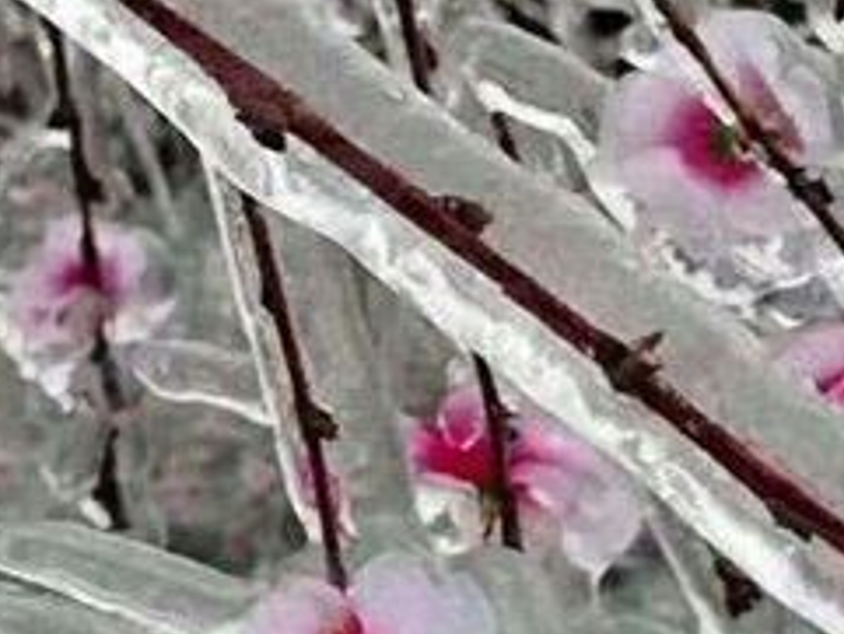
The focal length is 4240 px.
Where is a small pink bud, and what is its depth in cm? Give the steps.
Pixel: (534, 481)
Edge pixels: (411, 425), (635, 534)
Span in pixels = √((635 − 411)² + (534 − 425)²) = 249 px
True span ≈ 2.6 cm
Distance = focal length × true span / span in pixels = 4240 × 2.6 / 249 = 44.3 cm
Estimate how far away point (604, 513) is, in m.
0.438
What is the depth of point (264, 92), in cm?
34.0
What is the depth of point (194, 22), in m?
0.345
